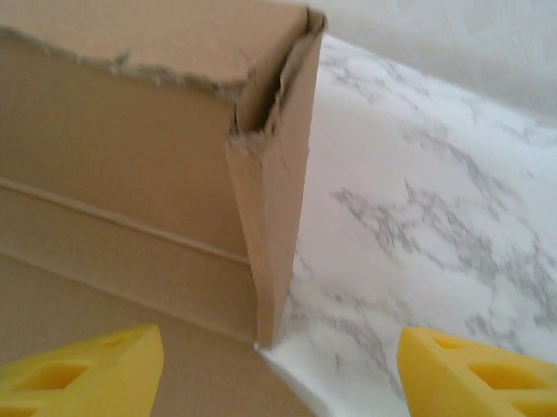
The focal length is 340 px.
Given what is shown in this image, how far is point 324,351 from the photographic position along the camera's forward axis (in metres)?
0.193

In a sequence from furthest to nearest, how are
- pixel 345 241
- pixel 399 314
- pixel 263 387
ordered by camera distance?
pixel 345 241 → pixel 399 314 → pixel 263 387

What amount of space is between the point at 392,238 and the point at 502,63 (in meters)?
0.201

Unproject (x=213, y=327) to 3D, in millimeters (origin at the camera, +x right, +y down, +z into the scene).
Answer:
(-38, 68, 200)

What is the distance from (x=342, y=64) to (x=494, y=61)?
0.435 ft

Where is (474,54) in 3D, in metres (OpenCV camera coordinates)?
(0.176, -0.141, 0.304)

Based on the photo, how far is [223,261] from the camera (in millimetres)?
222

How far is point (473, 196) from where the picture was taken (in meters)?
0.249

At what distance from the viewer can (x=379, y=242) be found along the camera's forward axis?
22.9cm

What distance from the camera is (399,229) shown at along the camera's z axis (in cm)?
23.4

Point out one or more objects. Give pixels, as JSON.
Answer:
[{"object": "paper box", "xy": [104, 139]}]

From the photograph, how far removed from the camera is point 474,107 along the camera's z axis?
298mm

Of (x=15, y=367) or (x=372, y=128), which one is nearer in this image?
(x=15, y=367)

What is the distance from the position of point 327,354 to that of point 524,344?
0.373 feet

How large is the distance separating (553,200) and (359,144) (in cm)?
14.5

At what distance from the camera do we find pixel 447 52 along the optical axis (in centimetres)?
31.5

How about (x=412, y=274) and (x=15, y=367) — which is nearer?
(x=15, y=367)

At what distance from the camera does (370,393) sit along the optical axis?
182 millimetres
